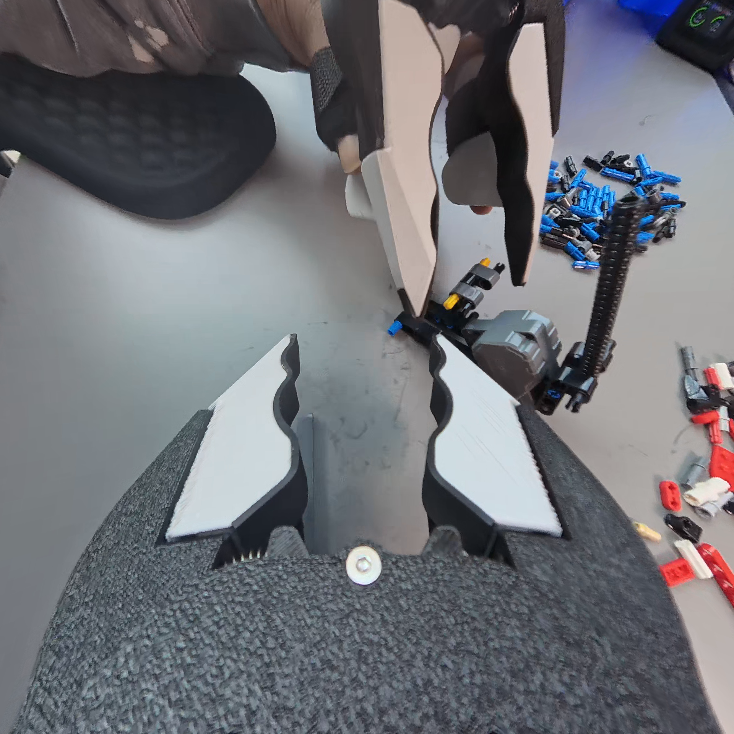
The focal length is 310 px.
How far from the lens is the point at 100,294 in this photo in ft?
0.553

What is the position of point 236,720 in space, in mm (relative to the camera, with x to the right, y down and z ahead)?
(-16, 43, 37)

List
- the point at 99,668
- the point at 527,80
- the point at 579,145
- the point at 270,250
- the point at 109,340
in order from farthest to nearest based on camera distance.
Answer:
1. the point at 579,145
2. the point at 270,250
3. the point at 109,340
4. the point at 527,80
5. the point at 99,668

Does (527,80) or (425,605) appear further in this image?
(527,80)

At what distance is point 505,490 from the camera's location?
0.068 m

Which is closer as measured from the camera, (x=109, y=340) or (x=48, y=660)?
(x=48, y=660)

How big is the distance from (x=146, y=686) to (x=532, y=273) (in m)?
0.246

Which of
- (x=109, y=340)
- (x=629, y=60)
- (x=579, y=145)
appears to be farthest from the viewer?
(x=629, y=60)

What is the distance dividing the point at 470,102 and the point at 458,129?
0.013 meters

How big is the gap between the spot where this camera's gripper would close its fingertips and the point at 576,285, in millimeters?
162

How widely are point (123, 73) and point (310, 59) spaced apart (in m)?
0.141

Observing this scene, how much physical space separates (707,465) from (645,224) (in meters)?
0.173

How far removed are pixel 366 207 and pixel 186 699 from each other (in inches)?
6.22

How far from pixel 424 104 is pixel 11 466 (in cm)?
22.9

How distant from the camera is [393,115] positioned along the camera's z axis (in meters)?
0.105

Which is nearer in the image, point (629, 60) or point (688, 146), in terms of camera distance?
point (688, 146)

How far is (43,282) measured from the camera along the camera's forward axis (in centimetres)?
16.7

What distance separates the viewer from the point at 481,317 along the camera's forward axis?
7.67 inches

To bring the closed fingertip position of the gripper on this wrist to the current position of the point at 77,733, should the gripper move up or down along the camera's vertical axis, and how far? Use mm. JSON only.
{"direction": "down", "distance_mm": 58}

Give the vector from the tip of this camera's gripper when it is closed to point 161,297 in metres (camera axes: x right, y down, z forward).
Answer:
(-0.115, -0.024, 0.020)

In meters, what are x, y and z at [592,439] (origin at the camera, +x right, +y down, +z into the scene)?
(0.131, 0.042, 0.179)

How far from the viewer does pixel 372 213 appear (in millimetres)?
140

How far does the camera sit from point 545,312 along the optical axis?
0.202 metres

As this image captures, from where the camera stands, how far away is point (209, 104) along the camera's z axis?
196 mm

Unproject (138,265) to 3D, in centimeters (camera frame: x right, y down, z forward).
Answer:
(-13.1, -5.8, 17.7)

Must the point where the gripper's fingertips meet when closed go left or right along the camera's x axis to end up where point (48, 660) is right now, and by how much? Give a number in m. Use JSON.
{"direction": "left", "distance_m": 0.046}

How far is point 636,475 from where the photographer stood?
17.5 cm
